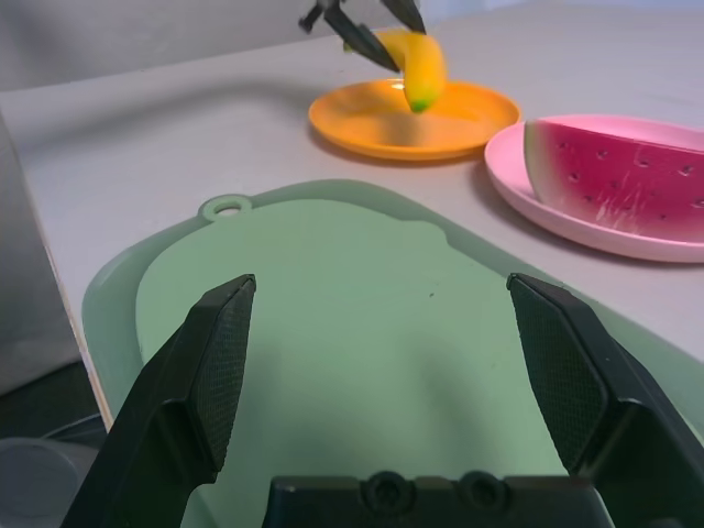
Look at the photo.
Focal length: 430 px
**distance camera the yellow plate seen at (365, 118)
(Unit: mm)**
Depth: 456 mm.

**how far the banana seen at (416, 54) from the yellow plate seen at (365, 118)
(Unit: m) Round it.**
Around 0.10 m, point to point.

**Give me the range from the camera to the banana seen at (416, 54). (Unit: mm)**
About 367 mm from the camera.

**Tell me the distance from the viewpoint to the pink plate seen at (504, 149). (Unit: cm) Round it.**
Depth: 35 cm.

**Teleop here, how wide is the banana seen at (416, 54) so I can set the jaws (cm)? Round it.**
Roughly 4 cm.

